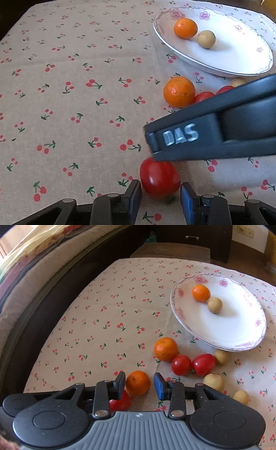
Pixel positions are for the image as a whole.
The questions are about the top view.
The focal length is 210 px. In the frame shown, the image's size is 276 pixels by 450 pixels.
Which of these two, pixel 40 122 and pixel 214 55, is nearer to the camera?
pixel 40 122

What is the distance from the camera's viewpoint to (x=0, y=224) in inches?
5.26

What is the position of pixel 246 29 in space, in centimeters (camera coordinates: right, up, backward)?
(18.7, 15.5, -31.4)

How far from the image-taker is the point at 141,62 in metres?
0.272

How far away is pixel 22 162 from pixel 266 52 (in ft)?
1.169

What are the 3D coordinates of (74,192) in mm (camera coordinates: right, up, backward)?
(-56, -67, -163)

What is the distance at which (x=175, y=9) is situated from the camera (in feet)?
1.058

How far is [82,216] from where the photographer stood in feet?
0.301

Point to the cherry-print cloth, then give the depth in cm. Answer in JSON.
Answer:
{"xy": [52, 90], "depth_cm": 22.9}

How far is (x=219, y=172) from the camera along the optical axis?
18.4 cm

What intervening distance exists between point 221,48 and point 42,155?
0.963 ft

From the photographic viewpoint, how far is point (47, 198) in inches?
6.15

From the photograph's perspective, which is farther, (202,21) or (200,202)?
(202,21)

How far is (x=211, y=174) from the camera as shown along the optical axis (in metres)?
0.181

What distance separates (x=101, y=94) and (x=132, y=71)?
0.054 meters

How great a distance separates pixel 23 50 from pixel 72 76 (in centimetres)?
11.3

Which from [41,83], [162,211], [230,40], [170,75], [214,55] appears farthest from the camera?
[230,40]

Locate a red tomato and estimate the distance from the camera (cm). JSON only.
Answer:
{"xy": [160, 178], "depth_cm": 14.3}

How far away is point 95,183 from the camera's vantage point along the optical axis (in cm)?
17.0
